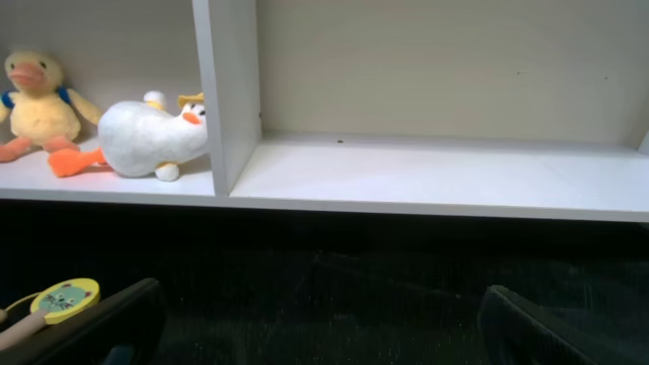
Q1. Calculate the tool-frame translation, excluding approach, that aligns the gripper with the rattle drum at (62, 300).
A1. The gripper should go 23.3 cm to the left and 15.4 cm down.

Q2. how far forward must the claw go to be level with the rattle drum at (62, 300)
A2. 13.1 cm from the fingertips.

